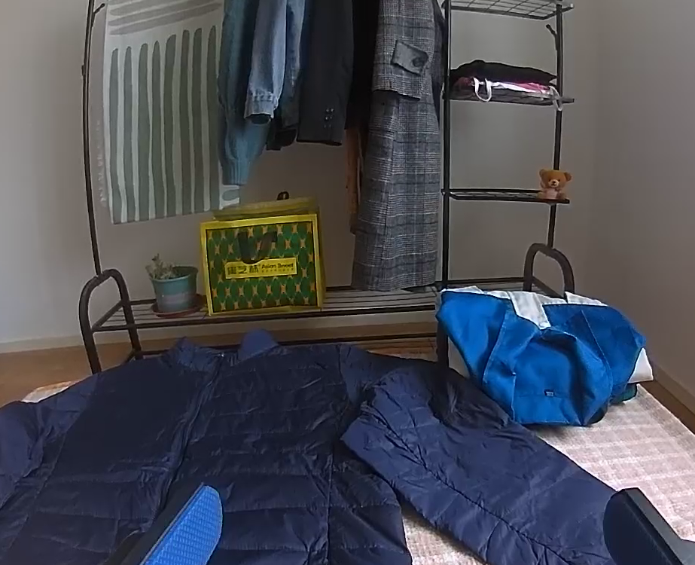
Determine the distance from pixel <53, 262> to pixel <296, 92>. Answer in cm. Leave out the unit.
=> 140
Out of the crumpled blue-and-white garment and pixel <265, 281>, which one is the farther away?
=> pixel <265, 281>
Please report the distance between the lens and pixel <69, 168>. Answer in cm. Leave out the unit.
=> 162
